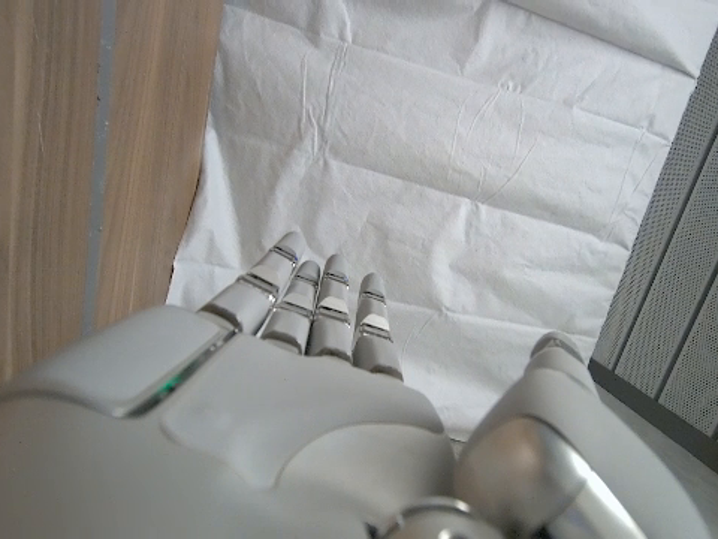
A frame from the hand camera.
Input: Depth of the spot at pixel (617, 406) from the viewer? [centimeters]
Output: approximately 123.9 cm
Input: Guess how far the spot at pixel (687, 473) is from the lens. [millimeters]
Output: approximately 902 mm
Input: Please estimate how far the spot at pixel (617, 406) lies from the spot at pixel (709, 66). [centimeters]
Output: approximately 127.2 cm
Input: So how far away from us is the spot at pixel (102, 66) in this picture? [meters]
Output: approximately 0.320 m
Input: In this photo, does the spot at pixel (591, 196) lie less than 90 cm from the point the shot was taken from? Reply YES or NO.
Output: YES
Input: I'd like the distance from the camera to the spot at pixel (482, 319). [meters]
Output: approximately 0.683 m
